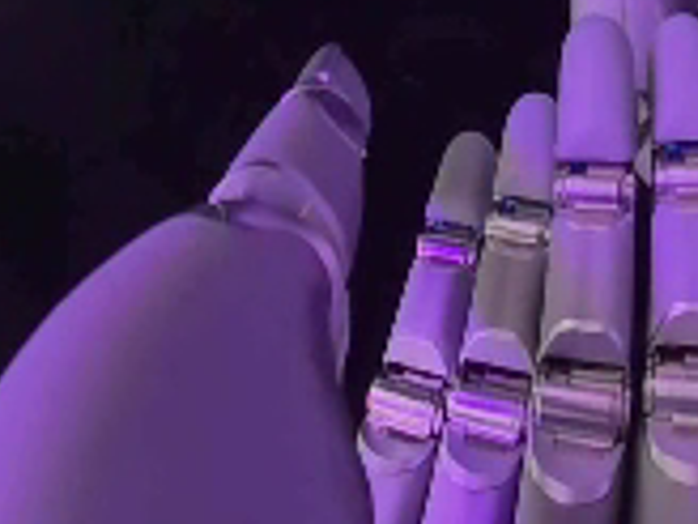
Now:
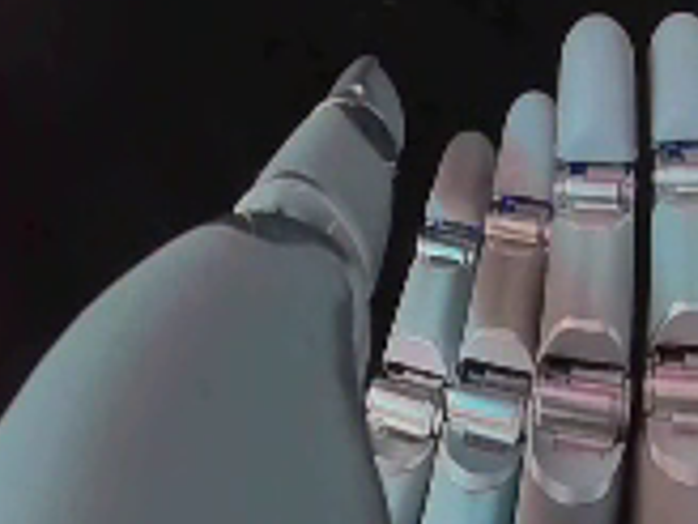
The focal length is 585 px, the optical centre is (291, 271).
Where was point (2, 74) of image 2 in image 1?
[23, 102]
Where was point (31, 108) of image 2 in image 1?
[51, 141]
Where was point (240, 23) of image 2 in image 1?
[261, 82]
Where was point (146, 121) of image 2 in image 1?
[164, 169]
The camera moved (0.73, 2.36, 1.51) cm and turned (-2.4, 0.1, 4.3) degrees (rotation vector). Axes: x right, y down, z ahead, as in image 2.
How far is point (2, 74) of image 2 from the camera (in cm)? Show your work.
Same point in image 1: (23, 102)
Lens distortion: too large to triangulate
Depth by eye ~ 67.9 cm
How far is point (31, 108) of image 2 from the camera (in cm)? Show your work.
Same point in image 1: (51, 141)
Lens distortion: too large to triangulate
Depth by eye ~ 65.2 cm
